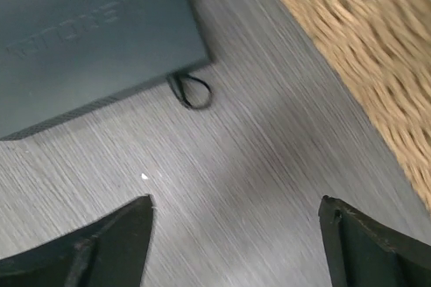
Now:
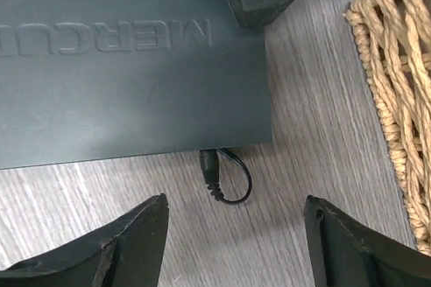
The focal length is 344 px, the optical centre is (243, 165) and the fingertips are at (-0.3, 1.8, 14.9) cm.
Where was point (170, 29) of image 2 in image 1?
[123, 4]
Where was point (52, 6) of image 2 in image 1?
[55, 14]
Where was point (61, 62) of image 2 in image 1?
[68, 45]
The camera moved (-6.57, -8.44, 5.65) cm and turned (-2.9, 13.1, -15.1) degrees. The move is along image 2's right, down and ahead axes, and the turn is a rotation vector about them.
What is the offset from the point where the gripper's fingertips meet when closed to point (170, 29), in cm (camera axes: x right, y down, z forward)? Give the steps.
Match in image 1: (123, 4)
Lens distortion: small
With the camera's turn undone = (123, 4) rotated by (2.9, -13.1, 15.1) degrees = (79, -76)
Disparity in y = -76 - 29 = -105 px
Pixels from centre = -76 - 165 = -241 px
Depth = (focal length * move down - pixels from centre * move ahead) / disparity = (344 * (-8.44) - (-241) * 5.65) / (-105) = (-2903.36 - (-1361.65)) / (-105) = -1541.71 / (-105) = 14.7 cm
Right of the camera = (x - centre x) * depth / focal length = (170 - 243) * 14.7 / 344 = -3.1 cm
Down from the camera = (y - centre y) * depth / focal length = (29 - 165) * 14.7 / 344 = -5.8 cm
From the fingertips = (right, down, depth) - fingertips = (-3.1, -5.8, 14.7) - (-0.3, 1.8, 14.9) = (-2.8, -7.6, -0.2) cm
Between the fingers? no
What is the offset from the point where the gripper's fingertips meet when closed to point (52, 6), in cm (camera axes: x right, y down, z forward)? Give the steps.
Match in image 1: (55, 14)
Lens distortion: small
With the camera's turn undone = (55, 14) rotated by (2.9, -13.1, 15.1) degrees = (-9, -98)
Disparity in y = -98 - 6 = -104 px
Pixels from centre = -98 - 165 = -263 px
Depth = (focal length * move down - pixels from centre * move ahead) / disparity = (344 * (-8.44) - (-263) * 5.65) / (-104) = (-2903.36 - (-1485.95)) / (-104) = -1417.41 / (-104) = 13.6 cm
Right of the camera: about -7.7 cm
Down from the camera: about -6.4 cm
From the fingertips = (right, down, depth) - fingertips = (-7.7, -6.4, 13.6) - (-0.3, 1.8, 14.9) = (-7.4, -8.2, -1.3) cm
Between the fingers? no
